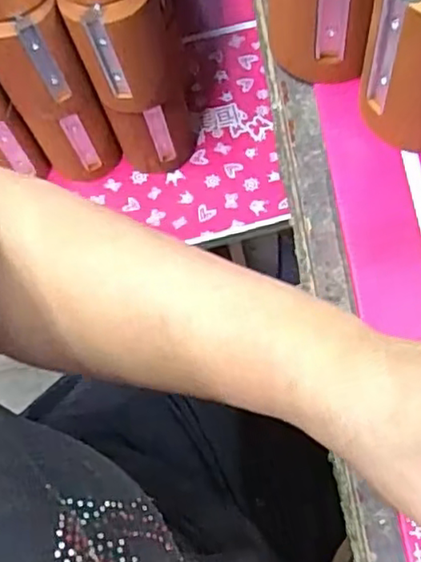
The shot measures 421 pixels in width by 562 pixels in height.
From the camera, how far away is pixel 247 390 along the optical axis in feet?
0.758

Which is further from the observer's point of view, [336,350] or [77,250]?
[77,250]

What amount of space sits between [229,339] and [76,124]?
0.460 metres

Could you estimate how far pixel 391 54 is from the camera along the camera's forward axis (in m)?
0.357

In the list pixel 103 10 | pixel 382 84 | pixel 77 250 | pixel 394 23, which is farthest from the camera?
pixel 103 10

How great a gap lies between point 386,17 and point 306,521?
35.0 centimetres

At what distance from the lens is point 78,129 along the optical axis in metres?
0.644

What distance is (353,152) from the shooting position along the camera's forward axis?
396mm

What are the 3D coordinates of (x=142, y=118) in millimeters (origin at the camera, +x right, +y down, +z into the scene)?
(-63, -155, 628)

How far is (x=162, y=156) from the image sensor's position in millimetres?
690

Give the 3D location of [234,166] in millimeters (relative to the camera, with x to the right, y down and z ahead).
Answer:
(27, -124, 696)

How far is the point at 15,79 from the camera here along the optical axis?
1.932 feet

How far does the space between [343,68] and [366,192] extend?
9.2 centimetres

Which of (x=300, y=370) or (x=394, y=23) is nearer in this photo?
(x=300, y=370)

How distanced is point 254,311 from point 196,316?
2.2cm

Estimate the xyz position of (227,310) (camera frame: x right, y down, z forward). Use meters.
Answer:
(0.007, 0.011, 0.239)

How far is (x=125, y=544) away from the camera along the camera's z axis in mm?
174

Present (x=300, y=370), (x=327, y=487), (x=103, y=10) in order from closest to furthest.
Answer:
(x=300, y=370) → (x=327, y=487) → (x=103, y=10)

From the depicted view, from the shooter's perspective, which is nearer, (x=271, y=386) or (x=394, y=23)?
(x=271, y=386)

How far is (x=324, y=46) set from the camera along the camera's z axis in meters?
0.406

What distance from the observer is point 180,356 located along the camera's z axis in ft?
0.783

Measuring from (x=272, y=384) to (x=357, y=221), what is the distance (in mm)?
178

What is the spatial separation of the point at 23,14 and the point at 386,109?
31.4cm
